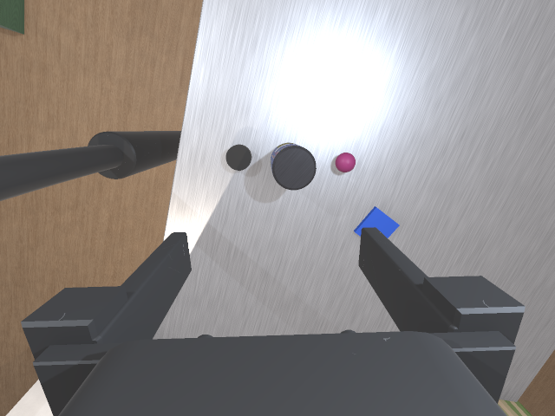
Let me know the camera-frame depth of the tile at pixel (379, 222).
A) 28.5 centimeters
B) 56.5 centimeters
B)
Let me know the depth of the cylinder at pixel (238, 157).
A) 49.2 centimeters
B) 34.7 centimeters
A)
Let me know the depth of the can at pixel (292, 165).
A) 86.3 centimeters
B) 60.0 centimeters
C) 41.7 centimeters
C)
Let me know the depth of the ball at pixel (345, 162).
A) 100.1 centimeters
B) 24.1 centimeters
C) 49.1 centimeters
C)
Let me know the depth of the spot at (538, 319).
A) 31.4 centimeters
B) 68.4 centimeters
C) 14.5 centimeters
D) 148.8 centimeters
B)
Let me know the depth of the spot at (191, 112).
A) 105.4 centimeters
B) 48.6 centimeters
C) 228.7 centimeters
B)
